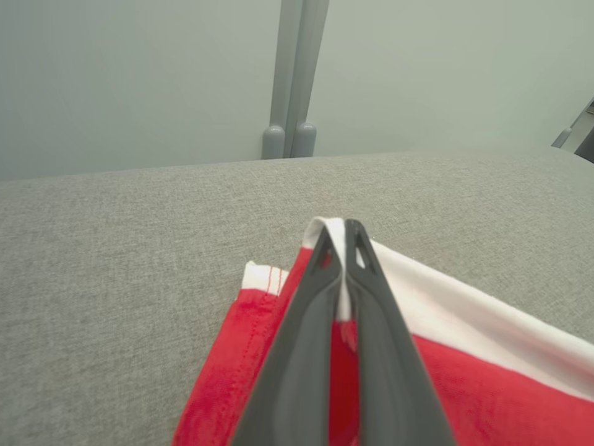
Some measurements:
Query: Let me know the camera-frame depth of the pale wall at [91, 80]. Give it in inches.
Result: Around 15.7 inches.
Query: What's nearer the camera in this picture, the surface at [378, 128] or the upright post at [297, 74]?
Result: The upright post at [297, 74].
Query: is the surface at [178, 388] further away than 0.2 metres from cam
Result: No.
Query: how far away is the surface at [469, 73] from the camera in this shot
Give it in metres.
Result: Around 0.603 metres.
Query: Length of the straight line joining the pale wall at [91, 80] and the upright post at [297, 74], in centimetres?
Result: Around 28.2 centimetres.
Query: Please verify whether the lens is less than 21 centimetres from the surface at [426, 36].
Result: No.
